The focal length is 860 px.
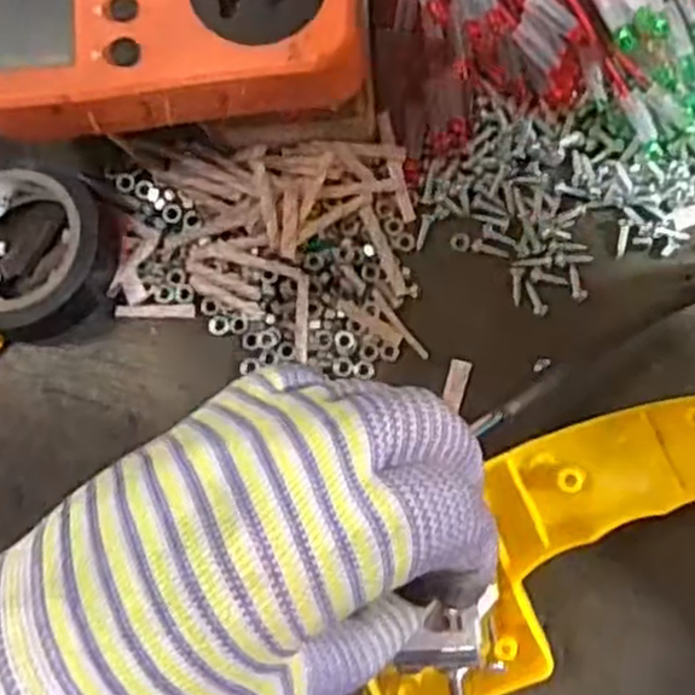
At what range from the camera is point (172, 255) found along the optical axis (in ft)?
1.04

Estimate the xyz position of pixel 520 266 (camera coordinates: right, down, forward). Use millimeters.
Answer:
(62, -29, 306)

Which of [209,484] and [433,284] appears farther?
[433,284]

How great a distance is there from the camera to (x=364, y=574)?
18.1 centimetres

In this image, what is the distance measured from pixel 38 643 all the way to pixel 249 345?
14.5 cm

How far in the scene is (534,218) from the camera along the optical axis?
0.30m

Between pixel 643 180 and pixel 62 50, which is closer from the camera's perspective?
pixel 62 50

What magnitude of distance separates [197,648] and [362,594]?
0.115ft

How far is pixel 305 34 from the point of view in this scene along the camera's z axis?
25.2 cm

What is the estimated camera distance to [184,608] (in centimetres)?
17.5

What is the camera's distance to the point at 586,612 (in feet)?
0.96

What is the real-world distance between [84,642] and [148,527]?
2.6cm

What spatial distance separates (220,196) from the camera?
12.23 inches

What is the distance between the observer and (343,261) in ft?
1.01

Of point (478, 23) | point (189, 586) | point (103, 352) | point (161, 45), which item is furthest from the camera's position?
point (103, 352)

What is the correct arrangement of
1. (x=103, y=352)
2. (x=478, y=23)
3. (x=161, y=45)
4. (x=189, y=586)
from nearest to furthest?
(x=189, y=586)
(x=161, y=45)
(x=478, y=23)
(x=103, y=352)

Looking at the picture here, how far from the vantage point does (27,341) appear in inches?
12.57

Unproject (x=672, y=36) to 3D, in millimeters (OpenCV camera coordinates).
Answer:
(107, -103, 278)

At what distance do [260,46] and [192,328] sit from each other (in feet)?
0.35

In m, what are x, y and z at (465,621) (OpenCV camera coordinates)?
(0.035, 0.080, 0.248)

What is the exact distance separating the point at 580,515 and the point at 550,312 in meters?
0.07

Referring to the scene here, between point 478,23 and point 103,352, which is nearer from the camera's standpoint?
point 478,23

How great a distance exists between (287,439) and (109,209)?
15.7 cm
